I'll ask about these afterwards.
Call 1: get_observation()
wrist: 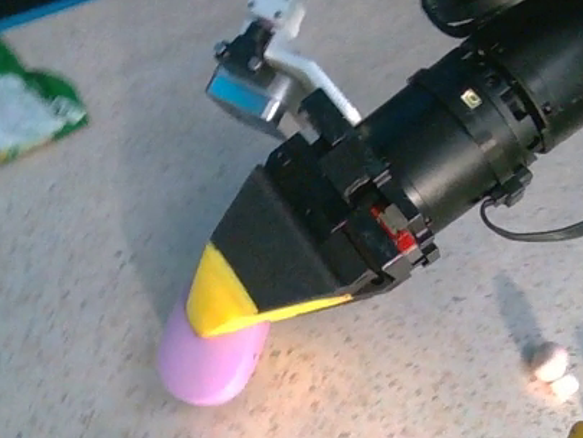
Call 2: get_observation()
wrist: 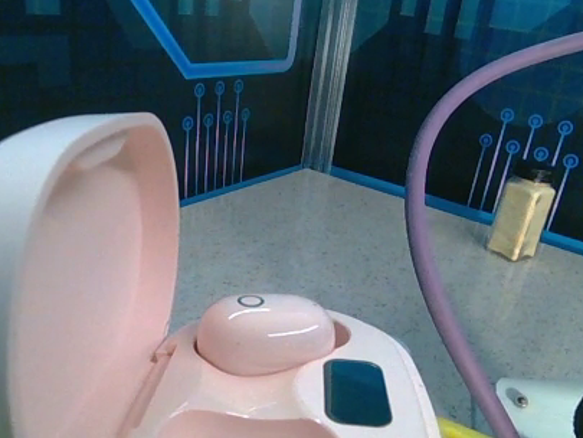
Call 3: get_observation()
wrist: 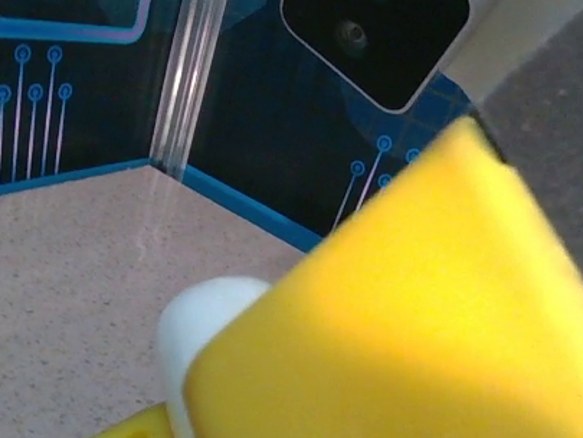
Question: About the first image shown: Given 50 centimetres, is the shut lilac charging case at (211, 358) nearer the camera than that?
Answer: Yes

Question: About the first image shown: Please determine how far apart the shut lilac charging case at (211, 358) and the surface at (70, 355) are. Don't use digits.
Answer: Eight centimetres

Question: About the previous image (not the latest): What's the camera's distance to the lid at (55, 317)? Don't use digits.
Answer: Six centimetres

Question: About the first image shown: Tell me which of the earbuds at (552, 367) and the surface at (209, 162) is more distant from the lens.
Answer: The surface at (209, 162)

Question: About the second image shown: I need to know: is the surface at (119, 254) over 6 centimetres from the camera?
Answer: Yes

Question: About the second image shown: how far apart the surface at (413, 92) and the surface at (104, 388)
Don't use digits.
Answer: Eighty centimetres

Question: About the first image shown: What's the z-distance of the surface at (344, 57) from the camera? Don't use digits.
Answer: Fifty centimetres

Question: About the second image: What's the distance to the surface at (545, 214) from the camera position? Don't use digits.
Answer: Sixty-two centimetres

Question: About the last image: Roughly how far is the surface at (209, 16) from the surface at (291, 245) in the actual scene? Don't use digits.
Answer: Twenty-nine centimetres

